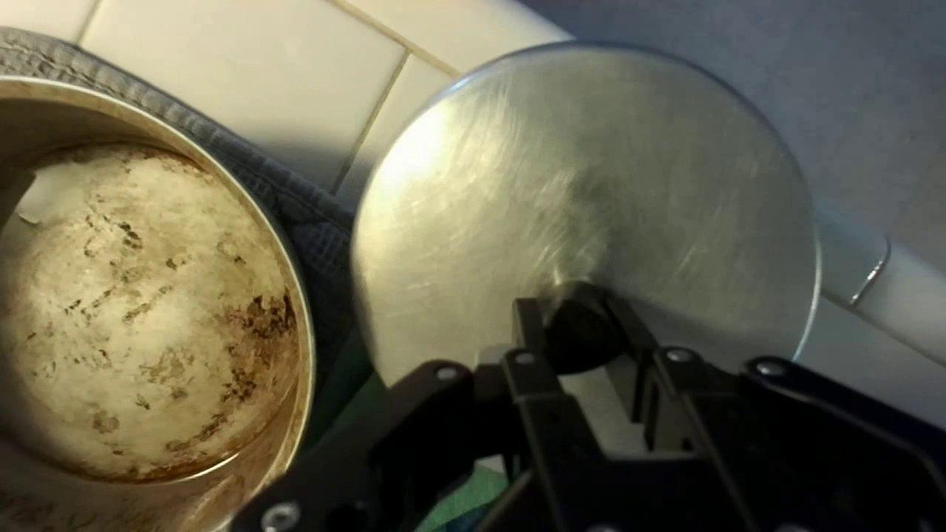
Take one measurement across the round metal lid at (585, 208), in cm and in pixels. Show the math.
Actual size ~ 13.6 cm
Endpoints: (357, 217), (811, 200)
Size in pixels = sqrt((811 - 357)**2 + (217 - 200)**2) = 454 px
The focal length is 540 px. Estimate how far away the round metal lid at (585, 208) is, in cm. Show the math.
Depth = focal length * actual size / size in pixels = 540 * 13.6 / 454 = 16.2 cm
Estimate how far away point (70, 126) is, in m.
0.190
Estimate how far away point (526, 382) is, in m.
0.115
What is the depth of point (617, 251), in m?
0.166
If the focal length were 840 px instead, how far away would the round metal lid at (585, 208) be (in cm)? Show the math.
Depth = focal length * actual size / size in pixels = 840 * 13.6 / 454 = 25.2 cm
